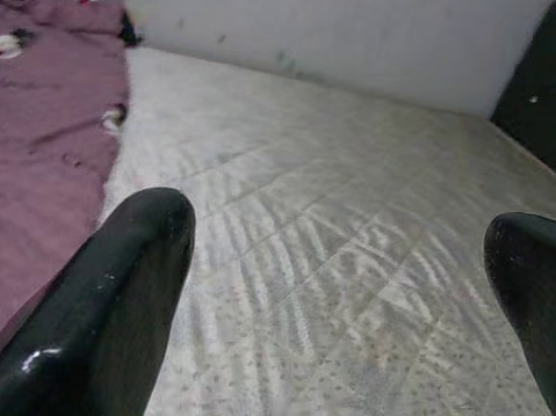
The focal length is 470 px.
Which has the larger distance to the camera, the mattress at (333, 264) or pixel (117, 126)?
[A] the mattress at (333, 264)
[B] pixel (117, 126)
B

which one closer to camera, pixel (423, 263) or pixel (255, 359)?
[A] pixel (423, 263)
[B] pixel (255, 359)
B

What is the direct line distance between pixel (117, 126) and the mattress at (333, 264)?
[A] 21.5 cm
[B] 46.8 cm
B

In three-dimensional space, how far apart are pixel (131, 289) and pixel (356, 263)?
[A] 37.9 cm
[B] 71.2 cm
B

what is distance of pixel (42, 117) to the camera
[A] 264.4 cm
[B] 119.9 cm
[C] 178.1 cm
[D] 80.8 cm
D

